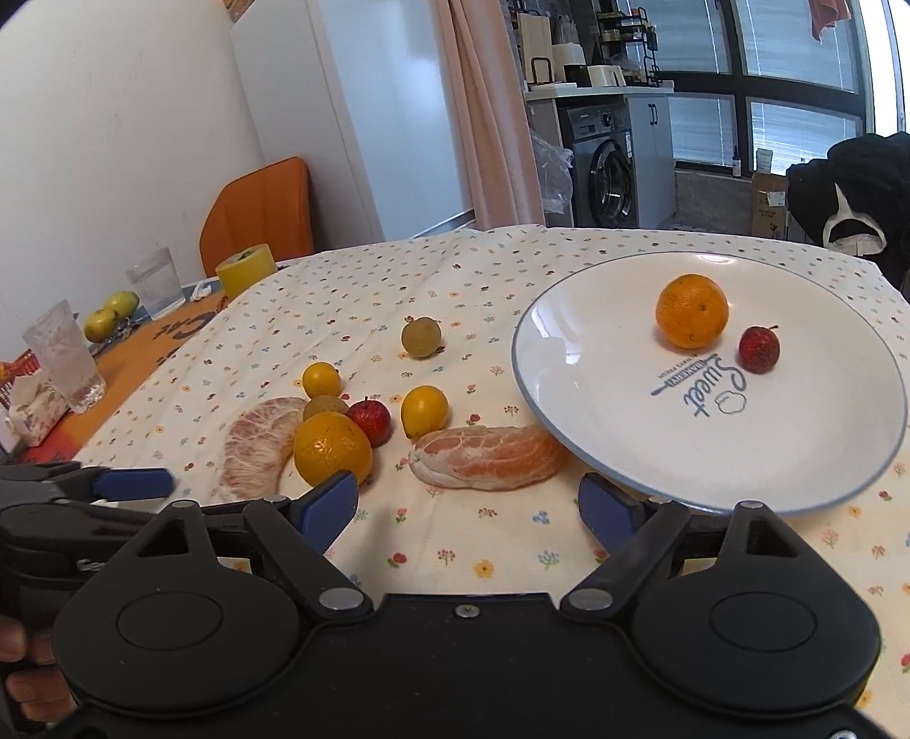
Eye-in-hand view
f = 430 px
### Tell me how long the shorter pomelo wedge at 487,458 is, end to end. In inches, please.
2.8 in

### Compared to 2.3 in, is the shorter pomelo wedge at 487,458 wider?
No

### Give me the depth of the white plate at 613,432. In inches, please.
7.3 in

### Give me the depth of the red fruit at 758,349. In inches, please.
7.4 in

